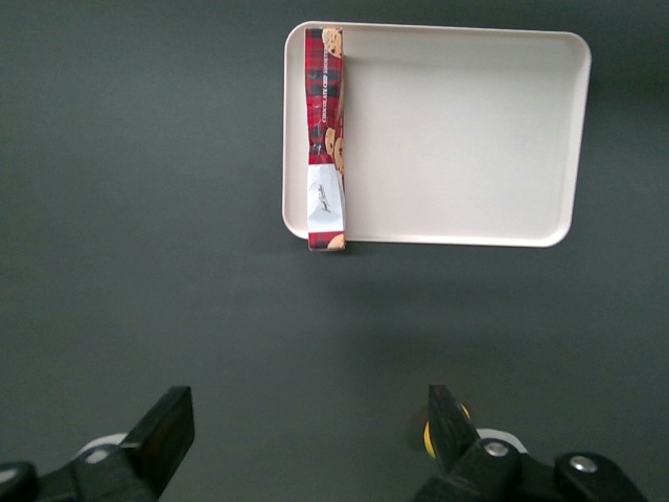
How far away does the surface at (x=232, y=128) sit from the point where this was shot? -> Roughly 47.9 centimeters
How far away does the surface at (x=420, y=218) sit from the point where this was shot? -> Roughly 50.4 centimeters
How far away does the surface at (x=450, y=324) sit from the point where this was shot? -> Roughly 52.5 centimeters
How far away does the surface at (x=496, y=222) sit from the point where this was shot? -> Roughly 50.5 centimeters
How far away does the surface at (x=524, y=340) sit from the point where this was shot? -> Roughly 52.9 centimeters
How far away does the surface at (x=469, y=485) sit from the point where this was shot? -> Roughly 8.5 centimeters
